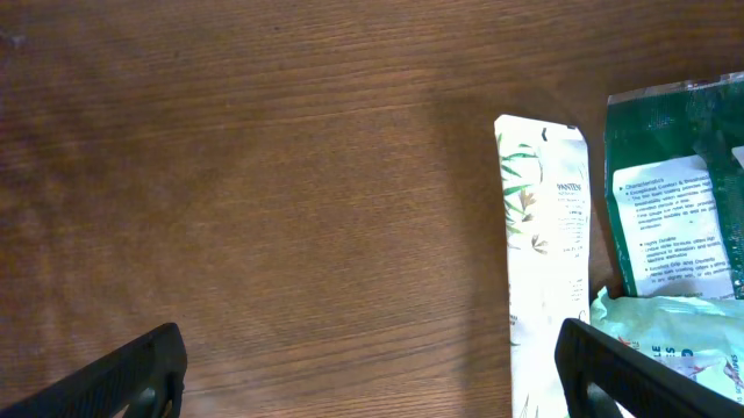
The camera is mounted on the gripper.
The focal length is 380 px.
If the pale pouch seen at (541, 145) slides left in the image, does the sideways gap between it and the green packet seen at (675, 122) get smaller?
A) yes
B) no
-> B) no
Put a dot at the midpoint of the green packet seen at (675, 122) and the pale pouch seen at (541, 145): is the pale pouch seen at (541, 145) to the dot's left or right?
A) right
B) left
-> B) left
